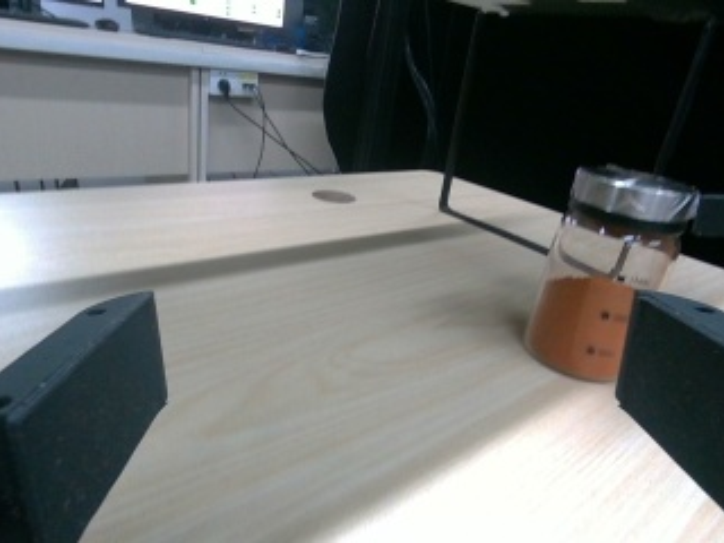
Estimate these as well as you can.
| farther one between the spot at 225,478 and the spot at 114,197 | The spot at 114,197 |
| dist the spot at 596,55 to the spot at 225,478 | 115.5cm |
| camera range to the spot at 453,78 | 139.4cm |
| distance from camera to the spot at 408,127 | 154.8cm |
| the spot at 605,107 range from camera | 102.2cm |
| depth at the spot at 596,55 | 103.9cm |
| the spot at 562,514 depth estimate | 16.7cm |
| Distance (the spot at 562,514, the spot at 605,107) | 104.7cm |
